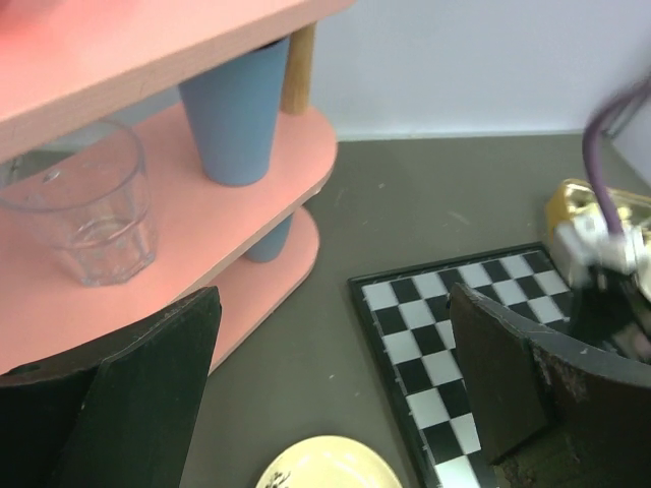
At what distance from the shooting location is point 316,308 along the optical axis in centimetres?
50.2

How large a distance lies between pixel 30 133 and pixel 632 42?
0.94 m

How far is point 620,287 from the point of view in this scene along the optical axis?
0.824ft

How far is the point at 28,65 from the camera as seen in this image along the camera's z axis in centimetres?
14.9

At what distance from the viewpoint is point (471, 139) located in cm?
77.8

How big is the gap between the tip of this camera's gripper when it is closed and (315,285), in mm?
377

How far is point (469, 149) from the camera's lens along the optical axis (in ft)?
2.48

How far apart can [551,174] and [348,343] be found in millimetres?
537

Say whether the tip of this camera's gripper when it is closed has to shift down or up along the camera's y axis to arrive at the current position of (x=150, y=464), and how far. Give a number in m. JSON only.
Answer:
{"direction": "down", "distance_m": 0.034}

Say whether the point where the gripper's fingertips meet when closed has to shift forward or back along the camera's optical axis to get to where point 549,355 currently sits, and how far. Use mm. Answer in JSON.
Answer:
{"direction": "back", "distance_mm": 68}

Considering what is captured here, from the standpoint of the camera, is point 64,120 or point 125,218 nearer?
point 64,120

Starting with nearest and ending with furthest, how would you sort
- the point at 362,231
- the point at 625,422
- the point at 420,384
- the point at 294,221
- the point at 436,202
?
the point at 625,422
the point at 420,384
the point at 294,221
the point at 362,231
the point at 436,202

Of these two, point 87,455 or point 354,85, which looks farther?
point 354,85

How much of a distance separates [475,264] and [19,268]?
50.6cm

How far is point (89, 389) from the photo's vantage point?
0.237 ft

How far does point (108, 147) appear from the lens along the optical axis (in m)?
0.26

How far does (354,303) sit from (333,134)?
0.22 meters

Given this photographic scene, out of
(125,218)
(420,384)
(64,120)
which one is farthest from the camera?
(420,384)

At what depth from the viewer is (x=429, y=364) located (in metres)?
0.46

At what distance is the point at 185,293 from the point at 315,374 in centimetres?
21.7

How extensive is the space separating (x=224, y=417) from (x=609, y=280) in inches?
14.42

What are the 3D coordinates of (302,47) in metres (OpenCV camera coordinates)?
(-0.026, -0.181, 0.363)

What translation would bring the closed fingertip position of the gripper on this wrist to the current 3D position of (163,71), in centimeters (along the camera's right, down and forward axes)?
(-7.3, -9.4, 2.1)

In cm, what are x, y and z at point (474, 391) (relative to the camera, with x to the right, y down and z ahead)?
(4.4, 4.6, 12.2)

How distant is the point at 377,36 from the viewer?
0.61 m

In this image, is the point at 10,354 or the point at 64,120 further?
the point at 10,354

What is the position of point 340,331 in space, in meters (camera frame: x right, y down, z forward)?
(0.011, 0.107, 0.486)
